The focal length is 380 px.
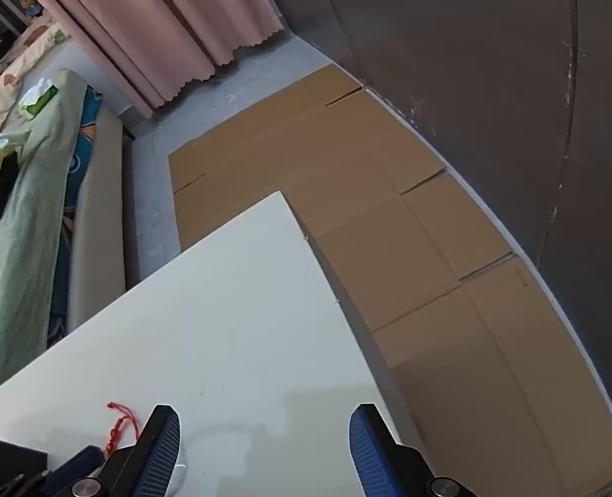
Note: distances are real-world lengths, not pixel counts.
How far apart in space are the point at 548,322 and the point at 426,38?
0.53 meters

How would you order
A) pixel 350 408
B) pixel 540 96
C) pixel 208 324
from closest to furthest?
pixel 350 408, pixel 208 324, pixel 540 96

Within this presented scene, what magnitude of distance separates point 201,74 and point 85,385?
145.8 cm

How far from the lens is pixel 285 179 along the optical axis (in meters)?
0.98

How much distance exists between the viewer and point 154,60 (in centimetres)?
131.8

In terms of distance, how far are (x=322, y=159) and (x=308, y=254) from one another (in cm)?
75.9

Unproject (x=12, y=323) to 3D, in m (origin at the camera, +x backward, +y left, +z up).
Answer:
(-0.449, 0.442, -0.096)

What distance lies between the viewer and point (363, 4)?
0.72 metres

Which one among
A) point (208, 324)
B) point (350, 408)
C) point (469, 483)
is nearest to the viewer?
point (350, 408)

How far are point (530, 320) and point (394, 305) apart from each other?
0.829 ft

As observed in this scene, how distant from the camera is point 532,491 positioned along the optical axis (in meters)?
0.42

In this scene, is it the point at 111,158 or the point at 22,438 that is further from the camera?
the point at 111,158

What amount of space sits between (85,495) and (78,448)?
25.0cm

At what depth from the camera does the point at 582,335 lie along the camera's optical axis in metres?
0.51

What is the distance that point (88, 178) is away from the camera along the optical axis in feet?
3.06

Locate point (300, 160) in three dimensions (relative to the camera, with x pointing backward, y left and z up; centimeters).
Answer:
(-100.6, 1.1, 23.6)

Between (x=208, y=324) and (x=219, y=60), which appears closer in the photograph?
(x=208, y=324)

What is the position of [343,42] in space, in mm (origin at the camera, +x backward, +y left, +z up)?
(-1015, -123, 613)

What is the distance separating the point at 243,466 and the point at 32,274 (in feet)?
1.90

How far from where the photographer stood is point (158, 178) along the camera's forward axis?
1.25 metres

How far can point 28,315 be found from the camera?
49.2 cm

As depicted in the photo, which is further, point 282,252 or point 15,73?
point 15,73

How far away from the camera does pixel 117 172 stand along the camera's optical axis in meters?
1.14
